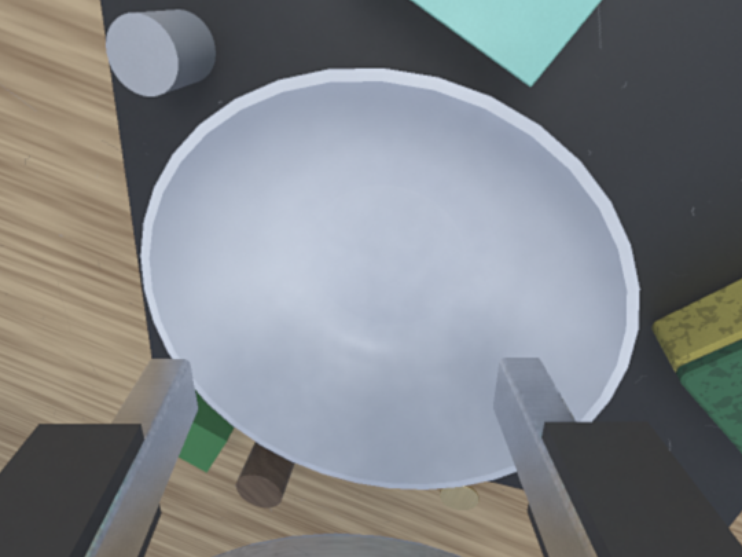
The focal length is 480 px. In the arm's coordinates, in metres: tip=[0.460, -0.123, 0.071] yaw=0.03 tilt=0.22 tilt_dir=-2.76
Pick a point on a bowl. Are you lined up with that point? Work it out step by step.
Bowl: at (385, 272)
Going straight down, the gripper lands at: (385, 252)
Error right in the image ~ 0.001 m
Error up in the image ~ -0.009 m
Image right, in the arm's axes = (cos(yaw), sin(yaw)) = (cos(0.03), sin(0.03)) = (1.000, 0.030)
Image up, in the arm's axes = (-sin(yaw), cos(yaw)) = (-0.030, 1.000)
Move = error right * image right + error up * image up = 0.001 * (1.000, 0.030) + (-0.009) * (-0.030, 1.000) = (0.001, -0.009) m
New position = tip + move = (0.460, -0.123) + (0.001, -0.009) = (0.461, -0.132) m
Distance to move = sqrt(0.001**2 + (-0.009)**2) = 0.009 m
Lined up (within 0.02 m)? 0.009 < 0.02, so yes
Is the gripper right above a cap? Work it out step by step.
Cap: at (160, 51)
Going straight down, the gripper lands at: (385, 252)
Error right in the image ~ -0.070 m
Error up in the image ~ 0.076 m
Image right, in the arm's axes = (cos(yaw), sin(yaw)) = (cos(0.03), sin(0.03)) = (1.000, 0.030)
Image up, in the arm's axes = (-sin(yaw), cos(yaw)) = (-0.030, 1.000)
Move = error right * image right + error up * image up = -0.070 * (1.000, 0.030) + 0.076 * (-0.030, 1.000) = (-0.072, 0.074) m
New position = tip + move = (0.460, -0.123) + (-0.072, 0.074) = (0.388, -0.049) m
Distance to move = sqrt((-0.072)**2 + 0.074**2) = 0.103 m
Lined up (within 0.02 m)? 0.103 >= 0.02, so no
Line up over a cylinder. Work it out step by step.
Cylinder: at (264, 477)
Going straight down, the gripper lands at: (385, 252)
Error right in the image ~ -0.047 m
Error up in the image ~ -0.100 m
Image right, in the arm's axes = (cos(yaw), sin(yaw)) = (cos(0.03), sin(0.03)) = (1.000, 0.030)
Image up, in the arm's axes = (-sin(yaw), cos(yaw)) = (-0.030, 1.000)
Move = error right * image right + error up * image up = -0.047 * (1.000, 0.030) + (-0.100) * (-0.030, 1.000) = (-0.044, -0.101) m
New position = tip + move = (0.460, -0.123) + (-0.044, -0.101) = (0.416, -0.224) m
Distance to move = sqrt((-0.044)**2 + (-0.101)**2) = 0.110 m
Lined up before moving (within 0.02 m)? 0.110 >= 0.02, so no
